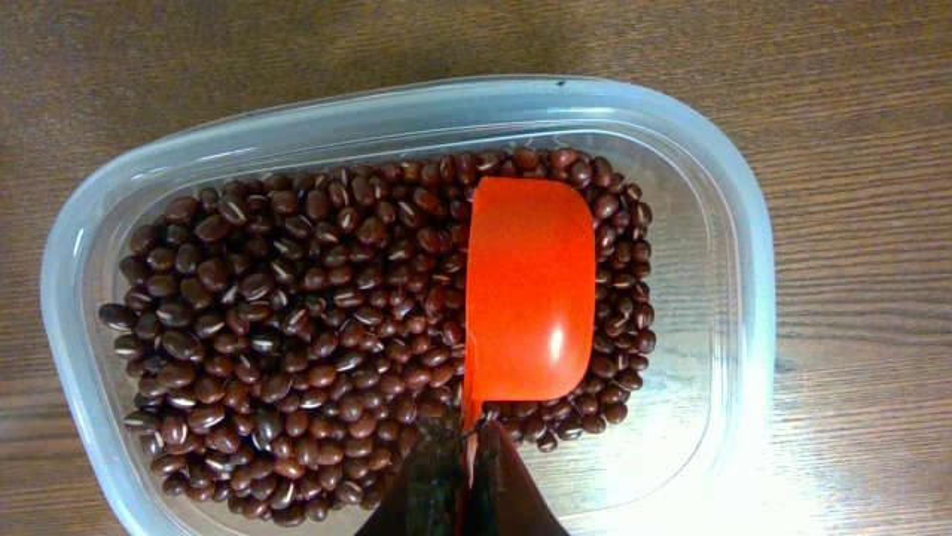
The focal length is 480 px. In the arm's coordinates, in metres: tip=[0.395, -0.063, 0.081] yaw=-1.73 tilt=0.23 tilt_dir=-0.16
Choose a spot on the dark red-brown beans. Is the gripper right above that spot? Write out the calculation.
Dark red-brown beans: at (299, 343)
Where the gripper would land: (471, 395)
Error right in the image ≈ -0.043 m
Error up in the image ≈ 0.009 m
Image right, in the arm's axes = (cos(yaw), sin(yaw)) = (cos(-1.73), sin(-1.73)) = (-0.159, -0.987)
Image up, in the arm's axes = (-sin(yaw), cos(yaw)) = (0.987, -0.159)
Move = error right × image right + error up × image up = -0.043 × (-0.159, -0.987) + 0.009 × (0.987, -0.159) = (0.016, 0.041) m
New position = tip + move = (0.395, -0.063) + (0.016, 0.041) = (0.411, -0.022) m
Length of the move = √(0.016² + 0.041²) = 0.044 m
Lined up (within 0.02 m)? 0.044 ≥ 0.02, so no
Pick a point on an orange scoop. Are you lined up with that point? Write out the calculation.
Orange scoop: at (528, 291)
Where the gripper would land: (471, 395)
Error right in the image ≈ 0.013 m
Error up in the image ≈ 0.025 m
Image right, in the arm's axes = (cos(yaw), sin(yaw)) = (cos(-1.73), sin(-1.73)) = (-0.159, -0.987)
Image up, in the arm's axes = (-sin(yaw), cos(yaw)) = (0.987, -0.159)
Move = error right × image right + error up × image up = 0.013 × (-0.159, -0.987) + 0.025 × (0.987, -0.159) = (0.023, -0.017) m
New position = tip + move = (0.395, -0.063) + (0.023, -0.017) = (0.418, -0.080) m
Length of the move = √(0.023² + (-0.017)²) = 0.029 m
Lined up (within 0.02 m)? 0.029 ≥ 0.02, so no
